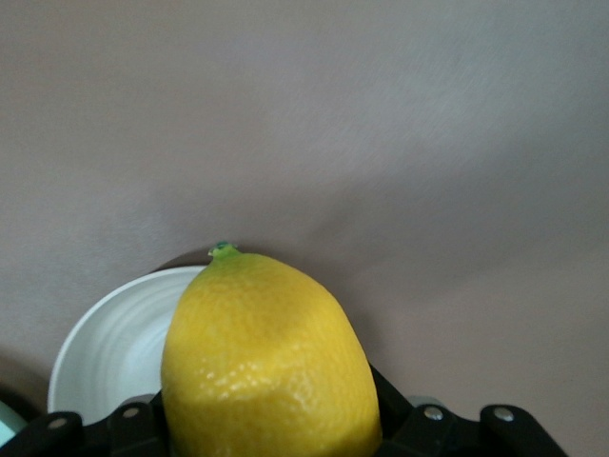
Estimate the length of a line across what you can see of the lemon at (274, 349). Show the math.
Actual size ≈ 6.1 cm
Opposite edges: (164, 349), (362, 349)
Apparent size = 362 - 164 = 198 px
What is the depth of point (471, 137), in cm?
21.1
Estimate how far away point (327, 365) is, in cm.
10.1
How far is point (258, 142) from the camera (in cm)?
21.5
